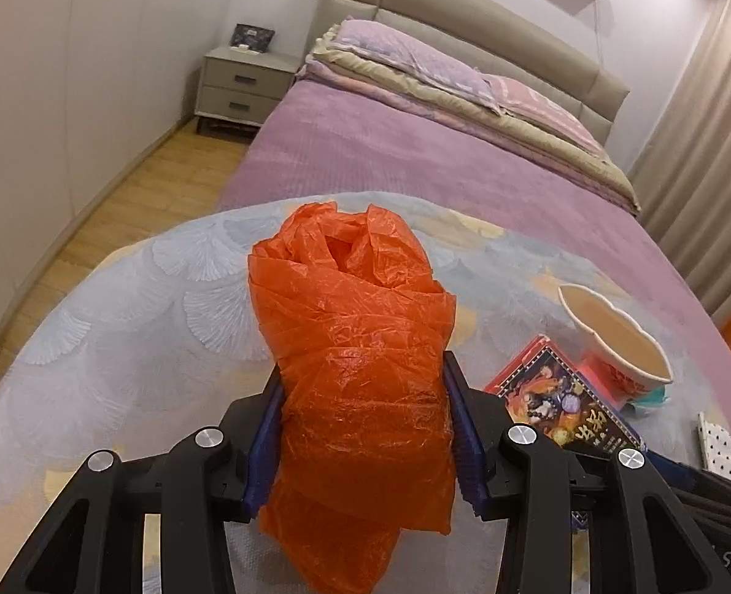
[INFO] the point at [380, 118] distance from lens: 108.6 centimetres
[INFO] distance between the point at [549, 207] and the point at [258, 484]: 118.1 centimetres
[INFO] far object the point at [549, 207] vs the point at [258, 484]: The point at [549, 207]
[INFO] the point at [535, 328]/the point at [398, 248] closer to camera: The point at [398, 248]
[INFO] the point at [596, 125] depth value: 181.7 centimetres
